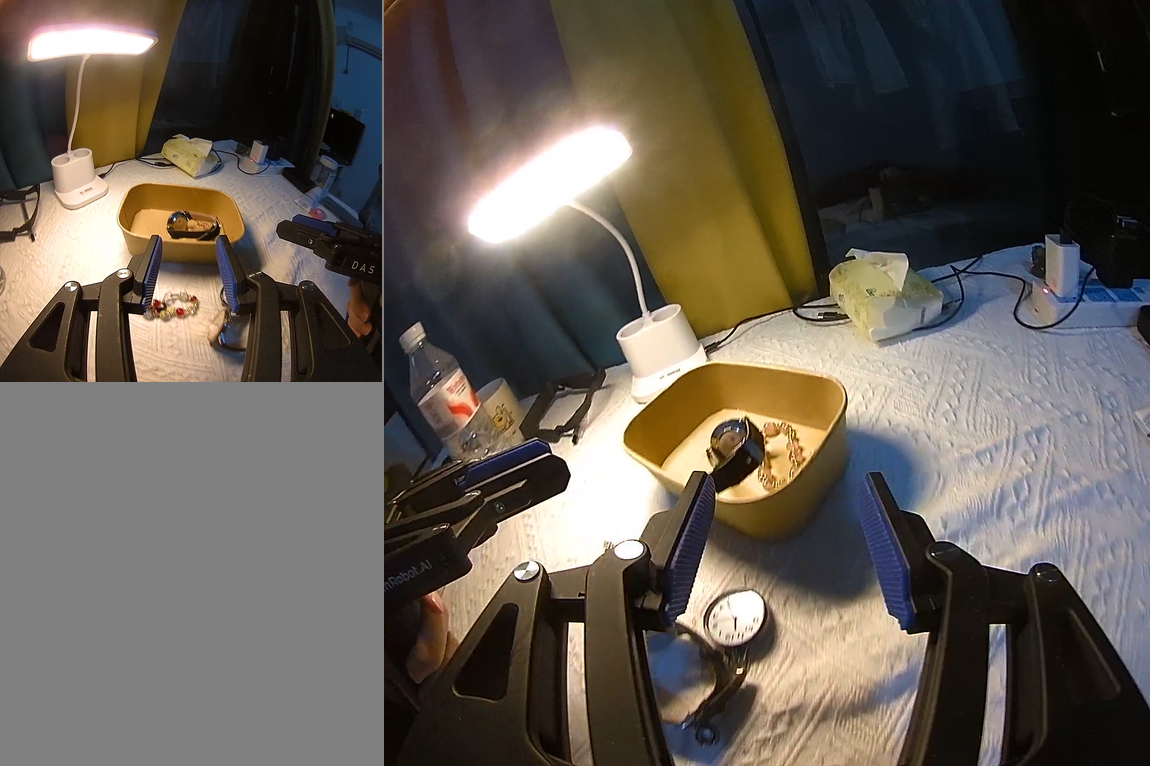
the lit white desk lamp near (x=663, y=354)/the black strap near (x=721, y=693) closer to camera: The black strap.
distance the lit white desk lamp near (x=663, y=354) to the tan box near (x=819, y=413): 24 cm.
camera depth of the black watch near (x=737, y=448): 20 cm.
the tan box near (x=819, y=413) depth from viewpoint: 27 cm.
